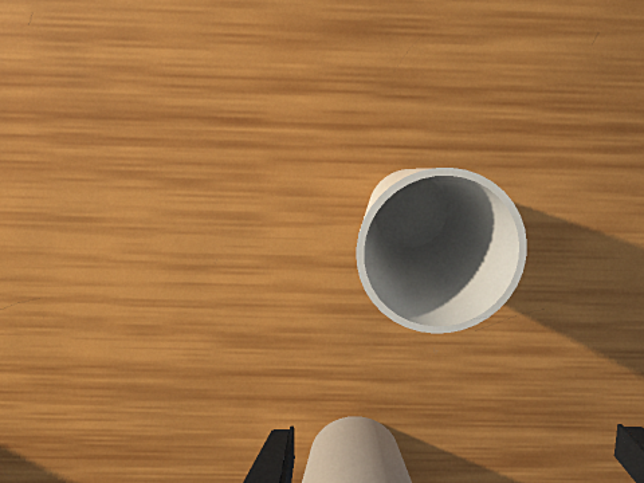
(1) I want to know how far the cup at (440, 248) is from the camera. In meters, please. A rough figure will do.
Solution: Estimated at 0.29 meters.
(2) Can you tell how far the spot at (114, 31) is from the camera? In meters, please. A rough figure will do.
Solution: It's 0.29 meters away.
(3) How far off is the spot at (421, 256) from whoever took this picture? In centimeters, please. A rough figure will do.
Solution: The depth is 29 centimeters.
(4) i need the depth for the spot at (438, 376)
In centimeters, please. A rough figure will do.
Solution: The depth is 33 centimeters.
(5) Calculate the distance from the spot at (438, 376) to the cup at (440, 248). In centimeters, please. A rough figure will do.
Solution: I'd say 9 centimeters.
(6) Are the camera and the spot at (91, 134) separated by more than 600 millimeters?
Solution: nope
